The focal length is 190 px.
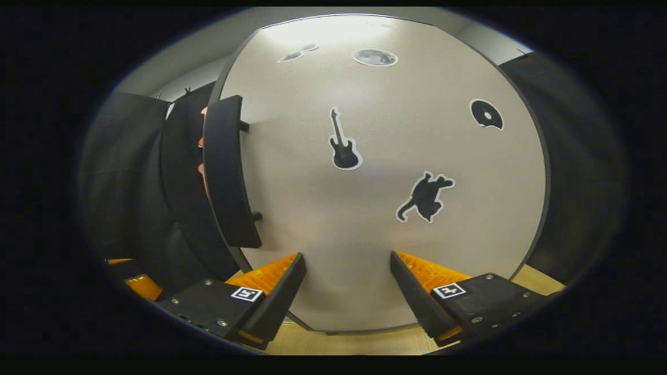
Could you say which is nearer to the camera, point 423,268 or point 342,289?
point 423,268

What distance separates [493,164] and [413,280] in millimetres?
163

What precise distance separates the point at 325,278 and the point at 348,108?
182 mm

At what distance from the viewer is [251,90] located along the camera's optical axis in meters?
0.156

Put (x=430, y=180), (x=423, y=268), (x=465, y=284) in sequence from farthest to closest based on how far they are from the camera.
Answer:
(x=430, y=180)
(x=423, y=268)
(x=465, y=284)

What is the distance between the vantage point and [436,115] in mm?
142

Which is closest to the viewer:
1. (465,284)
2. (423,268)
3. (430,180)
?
(465,284)

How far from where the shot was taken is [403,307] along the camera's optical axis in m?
0.152

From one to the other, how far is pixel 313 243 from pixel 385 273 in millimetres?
78

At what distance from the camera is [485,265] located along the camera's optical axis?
5.58 inches

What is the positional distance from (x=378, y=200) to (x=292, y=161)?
8.4cm

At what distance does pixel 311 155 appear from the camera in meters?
0.153

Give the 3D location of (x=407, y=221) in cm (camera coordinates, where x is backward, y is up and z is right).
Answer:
(-14.8, -3.4, 6.5)

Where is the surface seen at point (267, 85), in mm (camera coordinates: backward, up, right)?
(-154, 121, -72)

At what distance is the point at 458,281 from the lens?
7.5cm

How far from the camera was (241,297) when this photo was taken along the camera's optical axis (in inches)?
2.61

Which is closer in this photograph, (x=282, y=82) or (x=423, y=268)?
(x=423, y=268)

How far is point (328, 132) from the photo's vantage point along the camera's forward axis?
0.151 meters

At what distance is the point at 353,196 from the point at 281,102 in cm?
12.2

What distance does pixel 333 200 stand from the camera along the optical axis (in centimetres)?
15.3

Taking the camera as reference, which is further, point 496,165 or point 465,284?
point 496,165

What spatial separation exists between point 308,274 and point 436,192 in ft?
0.492

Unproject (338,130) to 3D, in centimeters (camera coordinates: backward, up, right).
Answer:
(-15.0, 5.6, 0.4)
